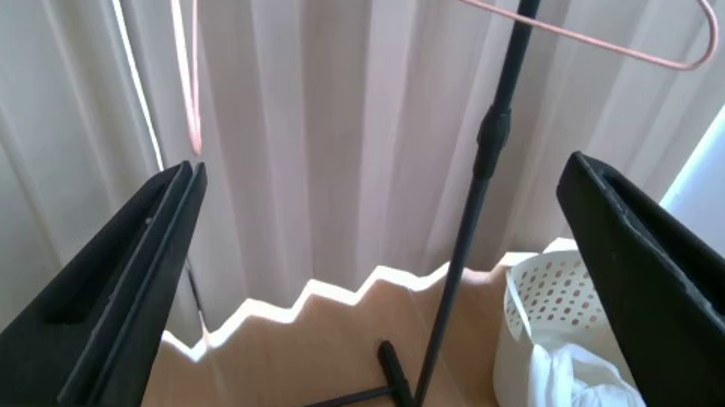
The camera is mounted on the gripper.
Along the viewing direction, how far away is point <397, 245> in cm?
=> Approx. 136.6 cm
Distance to point <200, 395> exceeds distance to point <394, 51> by how much in cm?
=> Approx. 22.3 cm
Give the depth of point <310, 144> relative to the camera. (in cm)
=> Approx. 105.3 cm
